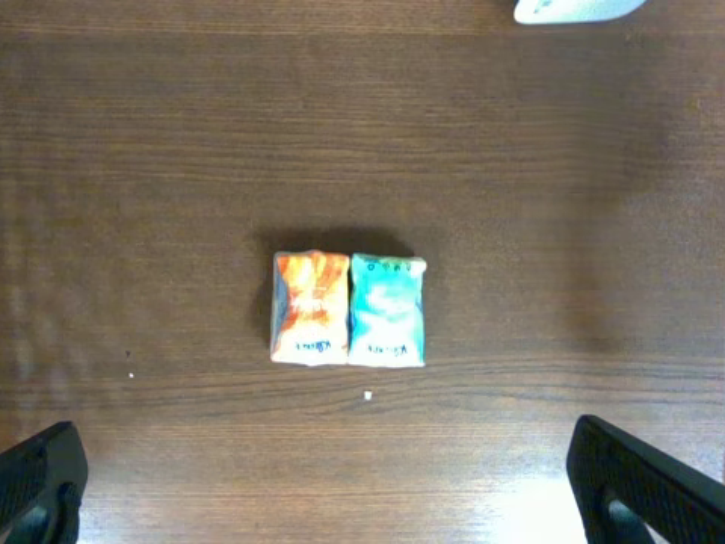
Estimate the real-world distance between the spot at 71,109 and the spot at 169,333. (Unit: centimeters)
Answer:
17.2 cm.
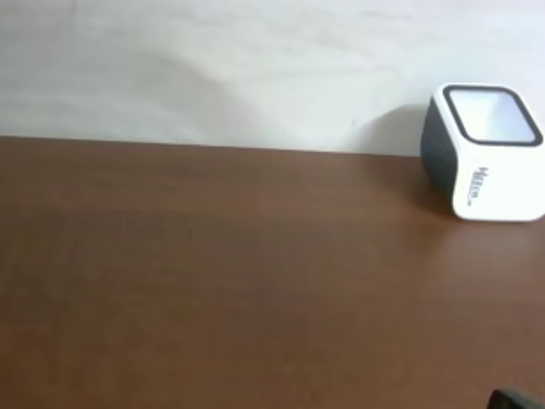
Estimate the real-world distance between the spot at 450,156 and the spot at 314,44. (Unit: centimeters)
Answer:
17.4 cm.
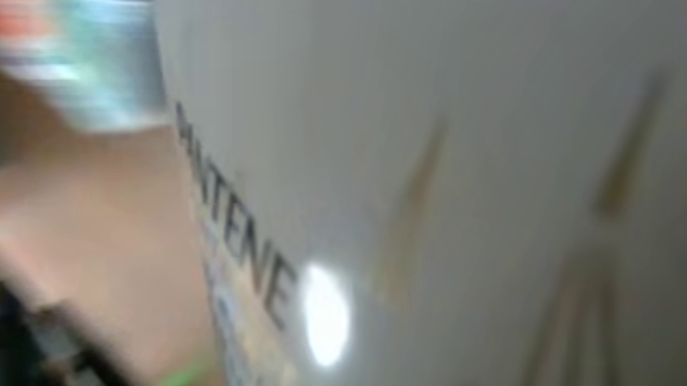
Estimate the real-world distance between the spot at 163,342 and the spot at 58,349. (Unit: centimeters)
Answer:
27.1 cm.
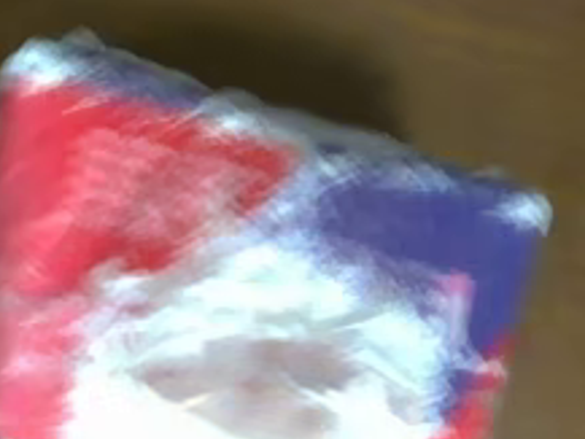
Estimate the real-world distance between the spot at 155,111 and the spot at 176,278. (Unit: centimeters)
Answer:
3.4 cm.
